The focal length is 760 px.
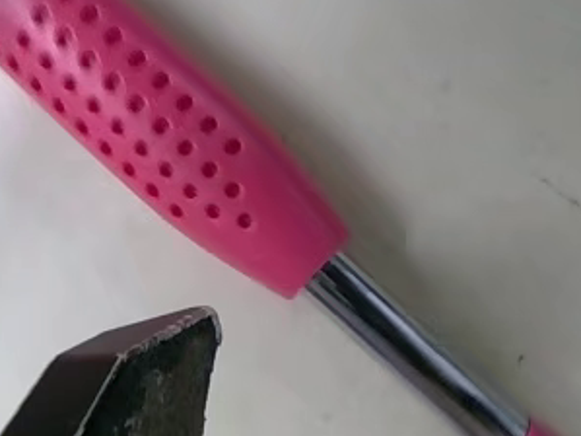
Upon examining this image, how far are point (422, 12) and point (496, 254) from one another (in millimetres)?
41

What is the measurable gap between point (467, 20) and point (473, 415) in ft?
0.215

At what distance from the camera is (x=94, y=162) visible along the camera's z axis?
0.133 m

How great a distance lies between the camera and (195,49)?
5.09 inches

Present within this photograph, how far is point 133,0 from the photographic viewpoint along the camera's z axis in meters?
0.130

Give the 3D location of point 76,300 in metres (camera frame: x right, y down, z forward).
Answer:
(-0.036, 0.014, 0.135)

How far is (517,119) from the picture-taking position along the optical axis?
0.400ft

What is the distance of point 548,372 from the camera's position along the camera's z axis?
12.4 cm

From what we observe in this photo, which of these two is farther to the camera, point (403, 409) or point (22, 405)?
point (403, 409)

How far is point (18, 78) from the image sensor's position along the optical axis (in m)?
0.131

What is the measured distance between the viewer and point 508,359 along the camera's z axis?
0.125 meters

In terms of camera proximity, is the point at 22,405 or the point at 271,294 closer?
the point at 22,405

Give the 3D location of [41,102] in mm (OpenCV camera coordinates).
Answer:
(-39, -18, 131)

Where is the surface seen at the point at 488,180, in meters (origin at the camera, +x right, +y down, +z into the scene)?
(0.033, -0.006, 0.123)

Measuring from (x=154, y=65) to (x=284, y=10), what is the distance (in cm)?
2.2

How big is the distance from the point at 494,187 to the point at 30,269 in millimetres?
80

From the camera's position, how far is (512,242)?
0.124m

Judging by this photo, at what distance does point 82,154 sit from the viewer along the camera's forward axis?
134 mm

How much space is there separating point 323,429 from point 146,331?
0.054 meters

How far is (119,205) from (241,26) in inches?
1.41

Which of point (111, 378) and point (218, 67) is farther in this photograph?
point (218, 67)
